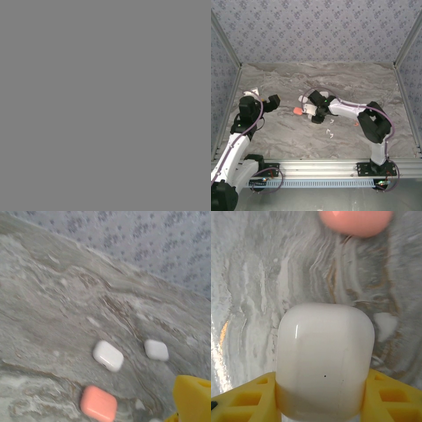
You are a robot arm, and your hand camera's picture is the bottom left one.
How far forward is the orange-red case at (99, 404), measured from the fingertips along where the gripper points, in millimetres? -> Measured along the approach axis, the fingertips are short of the orange-red case at (99, 404) by 128 mm.
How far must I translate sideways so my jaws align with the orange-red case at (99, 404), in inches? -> To line the gripper up with the orange-red case at (99, 404), it needs to move 1.0 in to the right.
